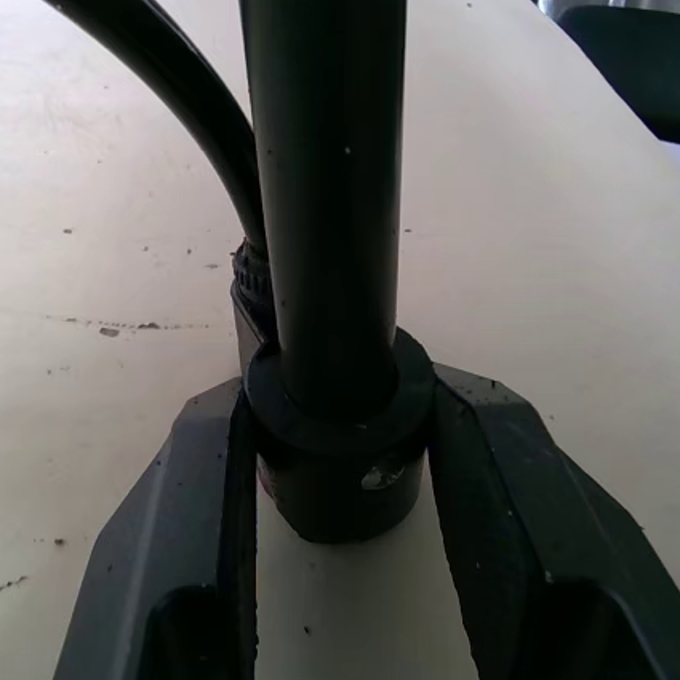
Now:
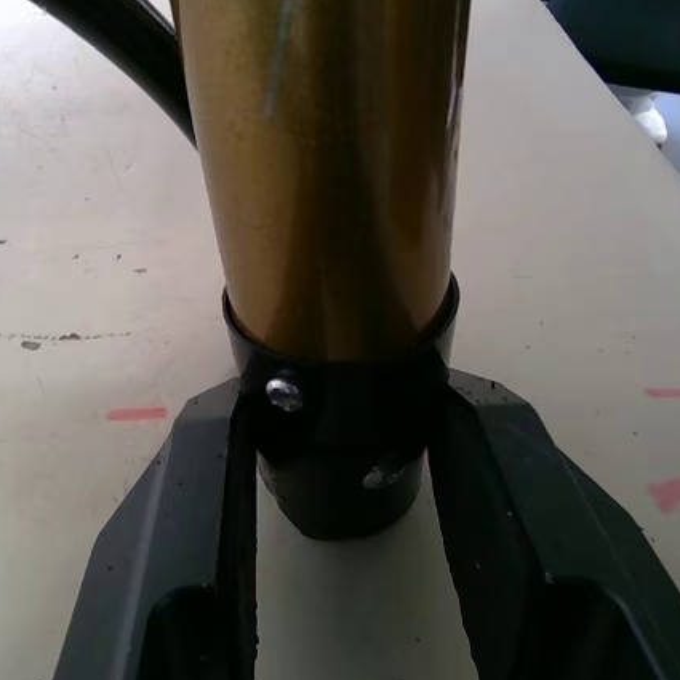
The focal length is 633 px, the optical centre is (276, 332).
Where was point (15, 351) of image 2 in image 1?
[93, 337]
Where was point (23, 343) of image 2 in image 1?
[101, 329]
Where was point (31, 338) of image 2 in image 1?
[109, 325]
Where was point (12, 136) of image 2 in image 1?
[66, 130]
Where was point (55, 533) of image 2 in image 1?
hidden
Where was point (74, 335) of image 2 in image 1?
[152, 324]
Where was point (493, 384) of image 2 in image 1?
on the gripper
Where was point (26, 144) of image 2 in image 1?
[82, 139]
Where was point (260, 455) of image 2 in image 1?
on the gripper
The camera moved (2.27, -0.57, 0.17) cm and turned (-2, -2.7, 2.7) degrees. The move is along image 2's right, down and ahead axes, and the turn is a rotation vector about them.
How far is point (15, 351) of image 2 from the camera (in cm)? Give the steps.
In image 1: (93, 337)
Lens distortion: small
Corrected for the turn = (93, 337) rotated by (2, 2.7, -2.7) degrees = (125, 323)
Parallax in x = 125 - 15 = 110 px
Pixels from centre = 125 - 276 = -151 px
Depth = (focal length * move right - pixels from centre * move ahead) / parallax = (633 * 2.27 - (-151) * 0.17) / 110 = (1436.91 - (-25.67)) / 110 = 1462.58 / 110 = 13.3 cm
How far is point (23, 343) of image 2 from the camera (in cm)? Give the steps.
In image 1: (101, 329)
Lens distortion: small
Corrected for the turn = (101, 329) rotated by (2, 2.7, -2.7) degrees = (132, 315)
Parallax in x = 132 - 23 = 109 px
Pixels from centre = 132 - 276 = -144 px
Depth = (focal length * move right - pixels from centre * move ahead) / parallax = (633 * 2.27 - (-144) * 0.17) / 109 = (1436.91 - (-24.48)) / 109 = 1461.39 / 109 = 13.4 cm
